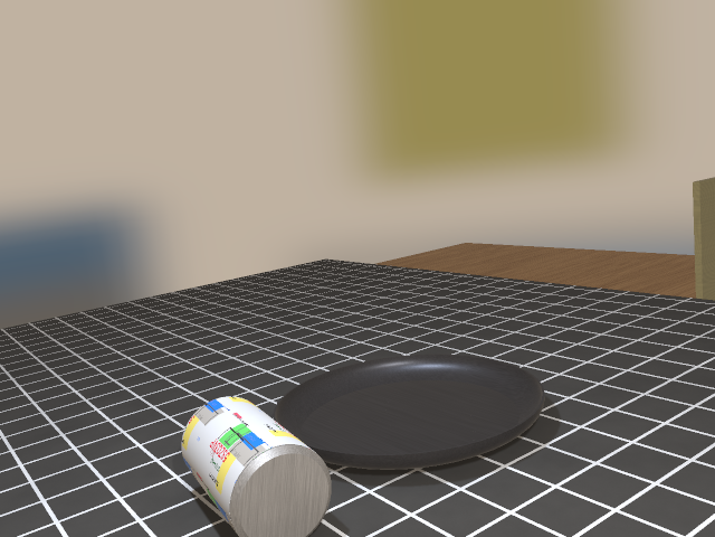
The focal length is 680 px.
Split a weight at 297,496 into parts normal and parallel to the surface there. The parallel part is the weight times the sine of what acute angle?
90°

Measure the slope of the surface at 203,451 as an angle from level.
59°

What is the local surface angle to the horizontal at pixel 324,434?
0°

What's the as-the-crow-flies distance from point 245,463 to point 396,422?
204 millimeters

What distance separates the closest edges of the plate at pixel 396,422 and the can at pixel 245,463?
13 millimeters

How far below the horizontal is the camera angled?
10°

